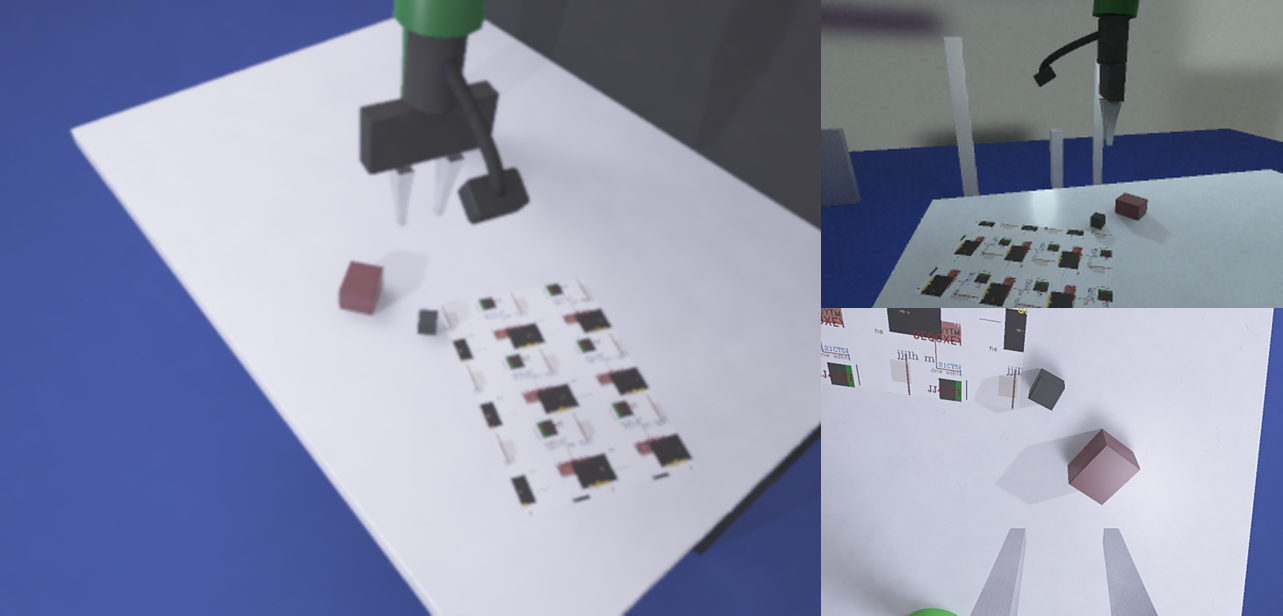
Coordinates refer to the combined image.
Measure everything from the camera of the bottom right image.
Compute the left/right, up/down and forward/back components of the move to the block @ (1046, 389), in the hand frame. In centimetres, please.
Looks like 1.6 centimeters left, 1.9 centimeters up and 15.7 centimeters forward.
